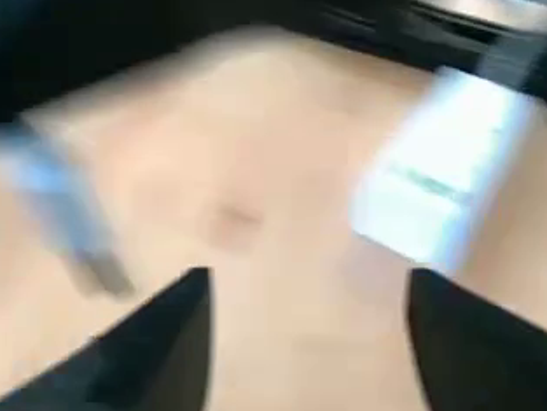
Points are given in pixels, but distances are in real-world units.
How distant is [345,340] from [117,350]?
209mm

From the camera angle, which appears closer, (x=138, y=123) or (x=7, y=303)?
(x=7, y=303)

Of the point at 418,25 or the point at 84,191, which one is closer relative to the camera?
the point at 84,191

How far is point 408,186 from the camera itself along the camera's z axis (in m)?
0.294

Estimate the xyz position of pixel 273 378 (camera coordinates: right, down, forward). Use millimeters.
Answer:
(0, 76, 250)

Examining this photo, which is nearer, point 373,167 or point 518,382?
point 518,382

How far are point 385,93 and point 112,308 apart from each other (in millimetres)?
253

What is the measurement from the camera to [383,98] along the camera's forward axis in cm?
41.0

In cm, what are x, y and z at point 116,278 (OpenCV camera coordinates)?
(-7.7, 3.6, 27.7)

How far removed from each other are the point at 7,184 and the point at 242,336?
6.25 inches

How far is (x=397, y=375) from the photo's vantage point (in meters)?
0.258

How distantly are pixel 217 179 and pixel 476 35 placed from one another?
256mm

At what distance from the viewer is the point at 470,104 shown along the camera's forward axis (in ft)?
1.141

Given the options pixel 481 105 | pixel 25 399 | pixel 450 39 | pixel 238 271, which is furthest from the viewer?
pixel 450 39

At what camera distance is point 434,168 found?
11.85 inches

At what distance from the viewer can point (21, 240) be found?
0.938ft

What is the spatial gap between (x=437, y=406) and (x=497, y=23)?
446 mm

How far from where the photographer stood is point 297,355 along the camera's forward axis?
0.849 ft

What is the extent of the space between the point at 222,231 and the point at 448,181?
4.79 inches

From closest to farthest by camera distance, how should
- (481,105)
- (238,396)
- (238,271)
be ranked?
1. (238,396)
2. (238,271)
3. (481,105)

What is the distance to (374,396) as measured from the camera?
0.250 m

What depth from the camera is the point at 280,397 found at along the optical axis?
0.800 feet

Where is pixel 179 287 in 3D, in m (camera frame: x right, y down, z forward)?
(-0.016, 0.014, 0.094)
